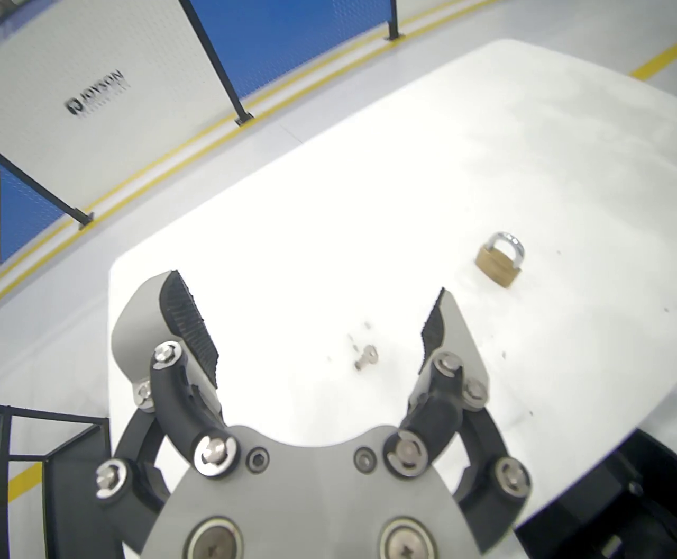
(1) Distance of the point at (44, 232) from the lens? I need it in centimetres. No need to be exact. Just the number.
Solution: 177
(2) closer one? the white worktop @ (423, 133) / the small silver key @ (366, 357)
Solution: small silver key
(3) Check which of the brass padlock @ (500, 259) and the point at (468, 162) is farther from the camera.
Solution: point at (468, 162)
(4) Given the point at (81, 159) and the point at (257, 335), return the one farther from the camera.
Solution: point at (81, 159)
(5) What's the distance to the point at (291, 268) from the camera position? I need it in centimetres. No need to be exact. Just the number.
Solution: 36
